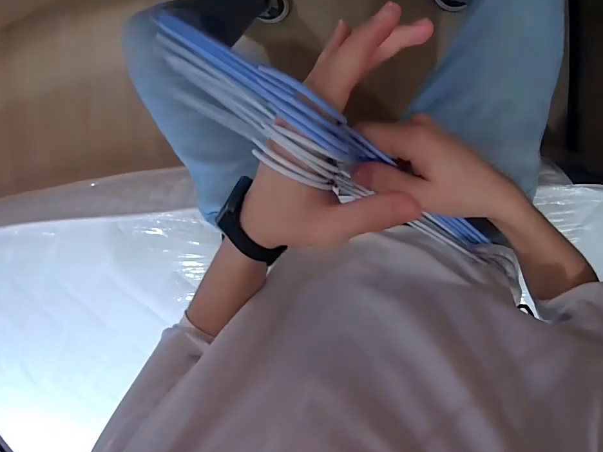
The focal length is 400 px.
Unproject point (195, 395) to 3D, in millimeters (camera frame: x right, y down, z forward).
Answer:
(-79, 122, 263)

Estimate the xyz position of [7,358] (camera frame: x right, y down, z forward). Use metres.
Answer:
(-0.831, 0.341, 0.835)

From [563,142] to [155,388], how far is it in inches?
45.37

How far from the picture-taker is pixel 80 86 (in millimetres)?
1010

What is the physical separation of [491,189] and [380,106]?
795 mm

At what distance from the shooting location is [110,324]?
72.6 centimetres

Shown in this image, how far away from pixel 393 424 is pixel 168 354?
201 millimetres

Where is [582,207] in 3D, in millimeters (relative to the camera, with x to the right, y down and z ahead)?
(434, -40, 505)

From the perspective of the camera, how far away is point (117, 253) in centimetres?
65.5

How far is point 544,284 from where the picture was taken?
345 millimetres

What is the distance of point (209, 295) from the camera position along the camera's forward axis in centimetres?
34.7

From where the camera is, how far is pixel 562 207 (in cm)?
51.8

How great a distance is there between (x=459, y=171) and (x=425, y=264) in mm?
150

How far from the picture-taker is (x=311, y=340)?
0.306 m

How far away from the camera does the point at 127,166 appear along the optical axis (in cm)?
105.3

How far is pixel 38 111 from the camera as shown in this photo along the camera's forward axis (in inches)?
40.29
